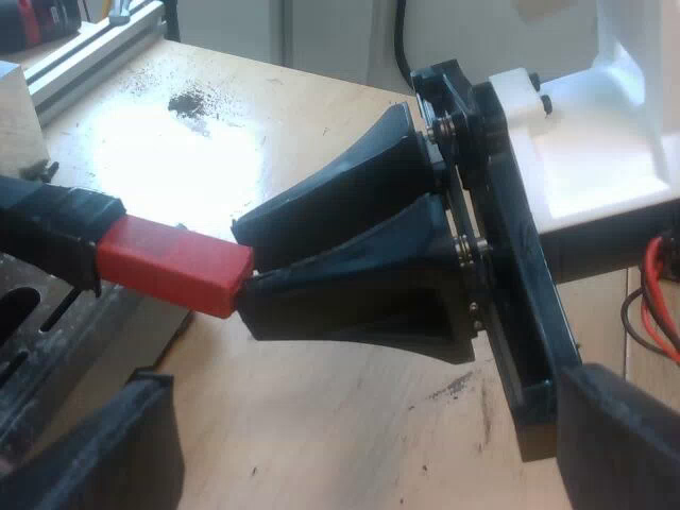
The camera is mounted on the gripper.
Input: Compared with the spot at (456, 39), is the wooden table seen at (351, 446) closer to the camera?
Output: Yes
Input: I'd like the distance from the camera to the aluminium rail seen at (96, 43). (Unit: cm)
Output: 57.6 centimetres or so.
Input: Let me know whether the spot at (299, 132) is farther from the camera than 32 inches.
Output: No
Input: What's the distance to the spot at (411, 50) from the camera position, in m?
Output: 1.345 metres from the camera.
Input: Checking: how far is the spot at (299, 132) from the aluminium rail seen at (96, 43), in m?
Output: That's roughly 0.203 metres.
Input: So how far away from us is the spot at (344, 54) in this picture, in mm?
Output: About 1301 millimetres.
